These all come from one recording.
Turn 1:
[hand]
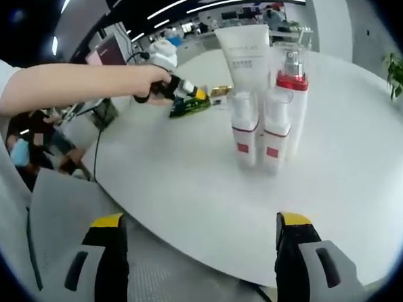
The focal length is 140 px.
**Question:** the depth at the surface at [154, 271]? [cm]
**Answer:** Roughly 14.7 cm from the viewpoint.

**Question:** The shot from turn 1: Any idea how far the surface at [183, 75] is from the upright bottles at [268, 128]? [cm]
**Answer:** Around 64.1 cm, point to point.

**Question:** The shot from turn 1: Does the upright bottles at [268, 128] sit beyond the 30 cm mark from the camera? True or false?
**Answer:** False.

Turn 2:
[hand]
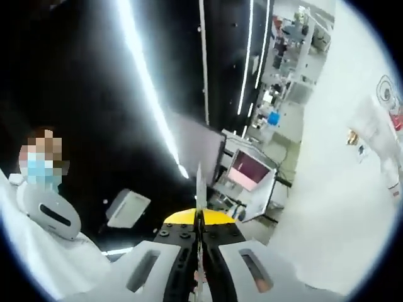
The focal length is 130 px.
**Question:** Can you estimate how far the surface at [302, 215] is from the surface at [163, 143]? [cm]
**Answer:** My estimate is 274.2 cm.

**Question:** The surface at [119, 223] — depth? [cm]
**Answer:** Looks like 212.4 cm.

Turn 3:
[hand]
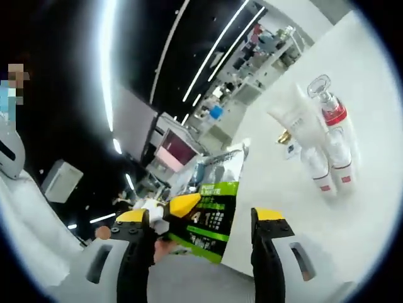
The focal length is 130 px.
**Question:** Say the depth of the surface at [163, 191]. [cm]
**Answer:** Looks like 148.1 cm.

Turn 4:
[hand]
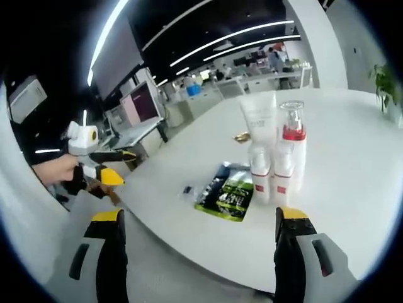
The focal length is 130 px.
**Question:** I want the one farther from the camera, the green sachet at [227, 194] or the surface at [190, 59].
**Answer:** Looks like the surface at [190, 59].

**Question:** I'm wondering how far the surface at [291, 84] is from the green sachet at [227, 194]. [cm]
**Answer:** Around 354.4 cm, point to point.

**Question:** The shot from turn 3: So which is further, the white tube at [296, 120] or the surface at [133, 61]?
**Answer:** I think the surface at [133, 61].

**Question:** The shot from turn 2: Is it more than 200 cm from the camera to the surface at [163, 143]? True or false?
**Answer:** True.

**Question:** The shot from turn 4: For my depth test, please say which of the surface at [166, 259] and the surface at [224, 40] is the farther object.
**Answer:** Probably the surface at [224, 40].

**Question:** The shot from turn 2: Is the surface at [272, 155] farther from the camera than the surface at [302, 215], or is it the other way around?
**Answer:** I'd go with the surface at [272, 155].

